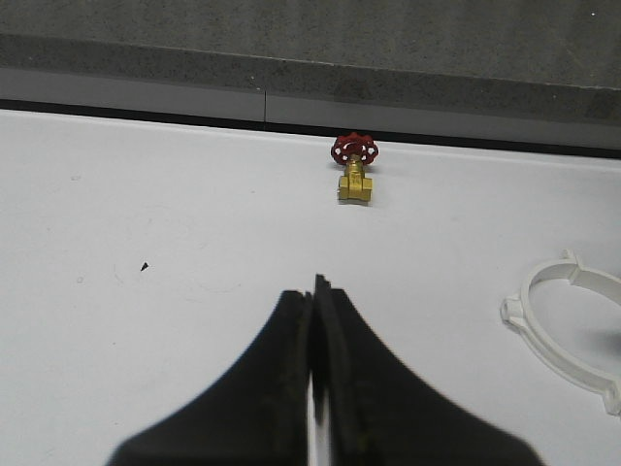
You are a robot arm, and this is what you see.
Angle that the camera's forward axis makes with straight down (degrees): 45
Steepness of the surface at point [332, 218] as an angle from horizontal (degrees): 0
